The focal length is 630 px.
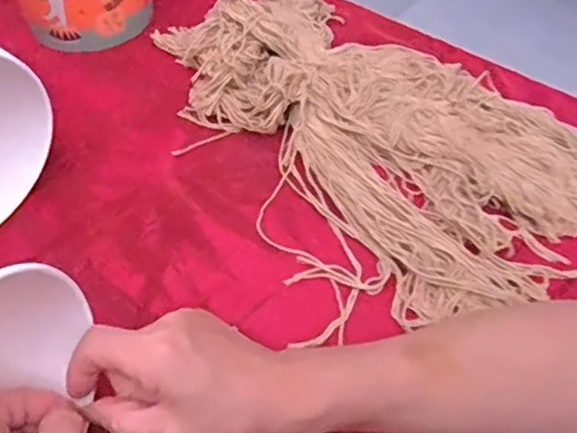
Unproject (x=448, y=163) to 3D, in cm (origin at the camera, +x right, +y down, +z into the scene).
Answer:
(12.5, -4.2, 50.2)

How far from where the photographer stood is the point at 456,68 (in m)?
0.545

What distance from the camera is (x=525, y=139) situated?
1.661 ft

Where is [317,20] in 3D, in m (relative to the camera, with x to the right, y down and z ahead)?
(0.028, -0.190, 0.600)

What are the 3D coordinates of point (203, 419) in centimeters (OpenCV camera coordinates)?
(-4.5, 10.5, 33.9)

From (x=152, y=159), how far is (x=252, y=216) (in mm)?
105

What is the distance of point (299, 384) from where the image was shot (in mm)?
356

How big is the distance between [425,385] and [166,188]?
0.249m

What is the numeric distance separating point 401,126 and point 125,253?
0.796ft

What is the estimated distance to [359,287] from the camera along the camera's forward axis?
446 mm

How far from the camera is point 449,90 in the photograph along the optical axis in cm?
53.3

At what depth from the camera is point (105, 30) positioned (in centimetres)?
58.7

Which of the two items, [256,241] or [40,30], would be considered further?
[40,30]

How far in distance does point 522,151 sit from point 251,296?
0.239 m

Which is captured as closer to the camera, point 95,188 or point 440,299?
point 440,299

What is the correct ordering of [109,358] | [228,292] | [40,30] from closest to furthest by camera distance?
1. [109,358]
2. [228,292]
3. [40,30]

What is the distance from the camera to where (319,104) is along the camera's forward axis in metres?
0.529

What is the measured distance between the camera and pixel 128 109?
0.558 meters

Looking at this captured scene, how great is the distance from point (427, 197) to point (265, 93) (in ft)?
0.508

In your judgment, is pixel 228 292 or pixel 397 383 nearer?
pixel 397 383

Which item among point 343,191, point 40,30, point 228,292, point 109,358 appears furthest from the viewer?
point 40,30

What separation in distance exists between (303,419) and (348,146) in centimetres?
23.7

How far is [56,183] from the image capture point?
0.499 m
